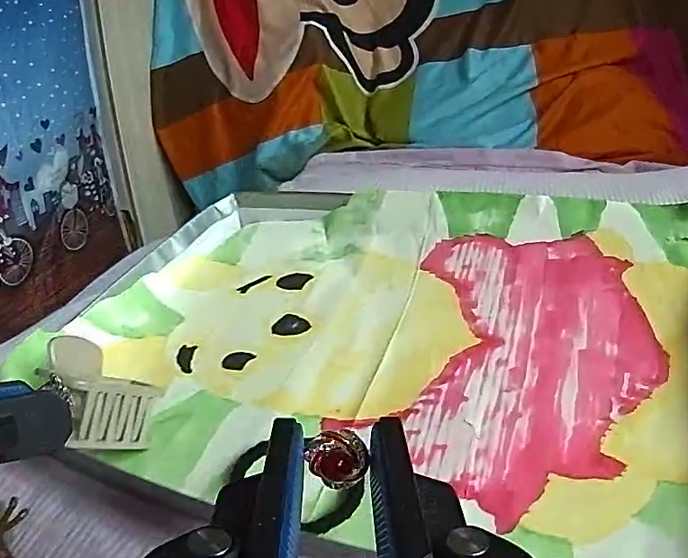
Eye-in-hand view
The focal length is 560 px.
**Question:** Which is the closer of the two, point (361, 12) or point (655, 387)? Reply in plain English.
**Answer:** Point (655, 387) is nearer the lens.

**Question:** Which is the closer of the two, point (508, 38) or point (165, 110)? Reply in plain English.
**Answer:** Point (508, 38) is nearer the lens.

**Question:** Which is the closer of the two, point (302, 3) or point (105, 519)? Reply in plain English.
**Answer:** Point (105, 519) is nearer the lens.

**Question:** does the camera sit more than 260 cm from point (217, 189)
Return a boolean.
**Answer:** False

